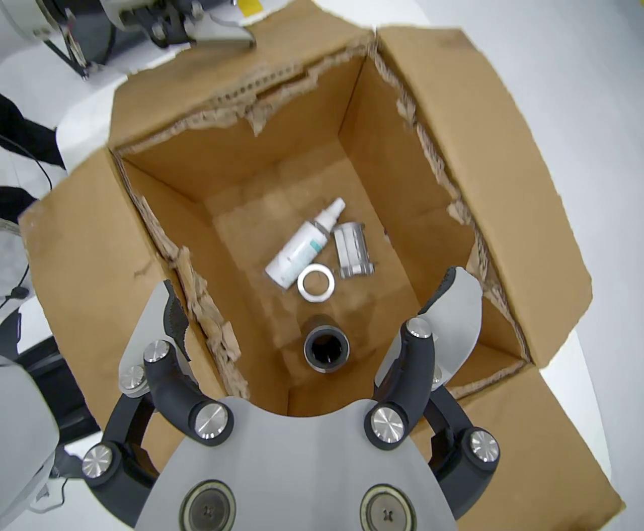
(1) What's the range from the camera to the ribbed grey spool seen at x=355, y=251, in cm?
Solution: Roughly 29.7cm.
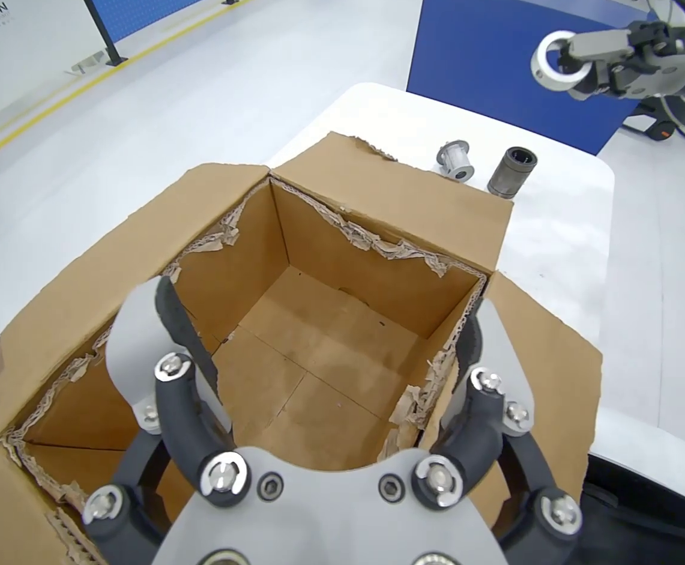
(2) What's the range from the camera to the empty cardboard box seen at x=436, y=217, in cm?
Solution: Roughly 27.4cm.
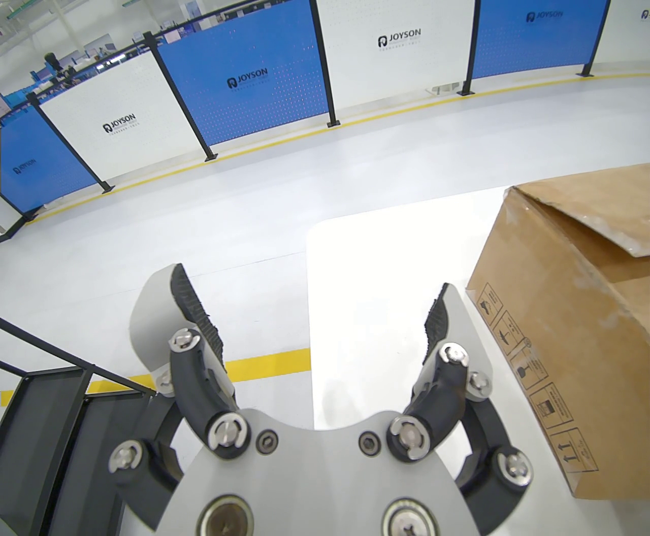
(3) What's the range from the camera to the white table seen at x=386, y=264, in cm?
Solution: Roughly 38.8cm.
